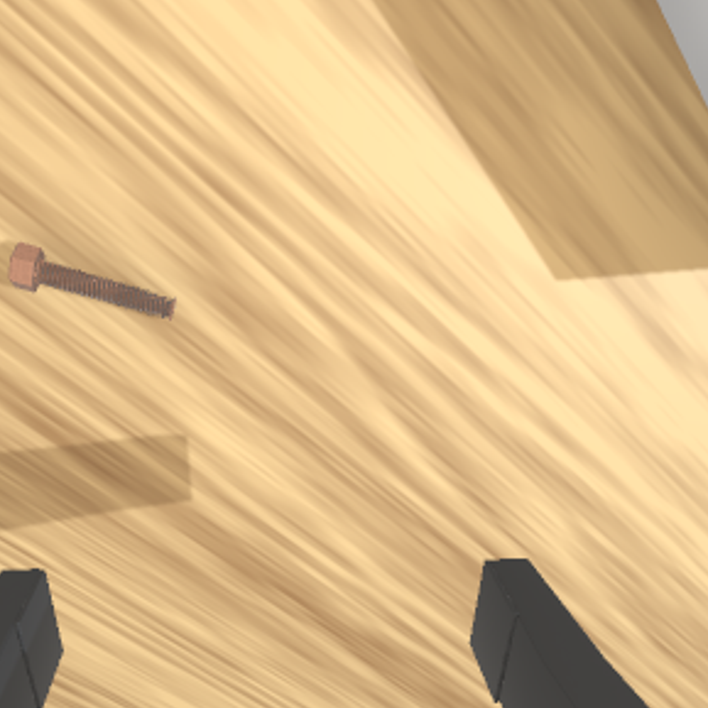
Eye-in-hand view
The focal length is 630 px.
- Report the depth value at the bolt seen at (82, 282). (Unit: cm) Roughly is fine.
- 15 cm
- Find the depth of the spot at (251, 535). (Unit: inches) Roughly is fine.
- 7 in
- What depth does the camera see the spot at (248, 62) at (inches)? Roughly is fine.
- 6 in
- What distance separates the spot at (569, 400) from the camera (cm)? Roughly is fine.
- 18 cm
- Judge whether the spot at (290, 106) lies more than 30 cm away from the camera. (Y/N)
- N
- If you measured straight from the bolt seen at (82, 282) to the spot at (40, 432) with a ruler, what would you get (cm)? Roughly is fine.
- 5 cm
